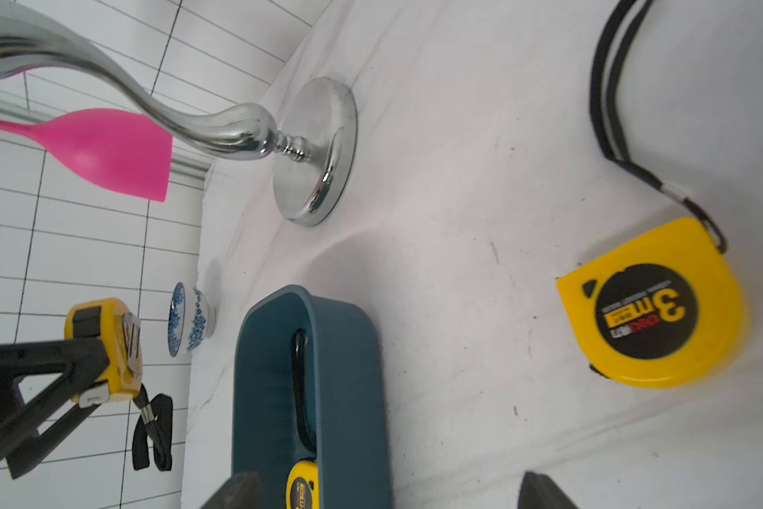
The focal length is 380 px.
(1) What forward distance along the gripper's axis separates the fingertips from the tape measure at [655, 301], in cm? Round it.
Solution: The gripper's remaining advance to be level with the tape measure at [655, 301] is 6 centimeters.
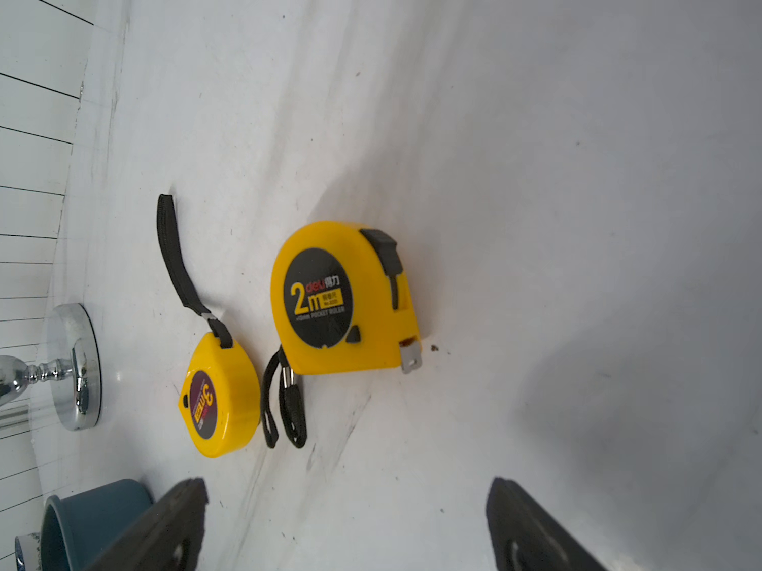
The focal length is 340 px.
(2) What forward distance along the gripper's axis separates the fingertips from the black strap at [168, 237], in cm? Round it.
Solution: The gripper's remaining advance to be level with the black strap at [168, 237] is 17 centimeters.
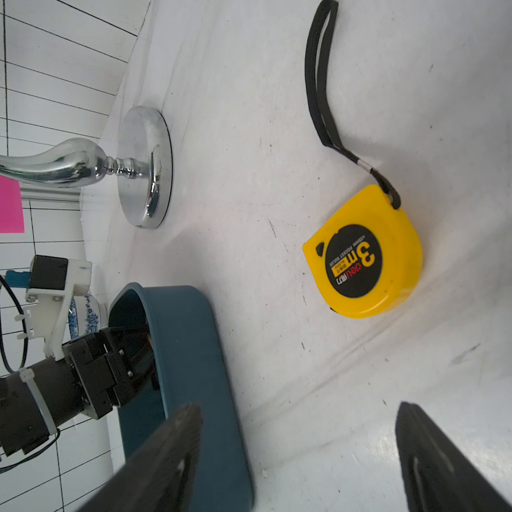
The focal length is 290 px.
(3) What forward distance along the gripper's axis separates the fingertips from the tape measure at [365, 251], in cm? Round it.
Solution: The gripper's remaining advance to be level with the tape measure at [365, 251] is 6 centimeters.
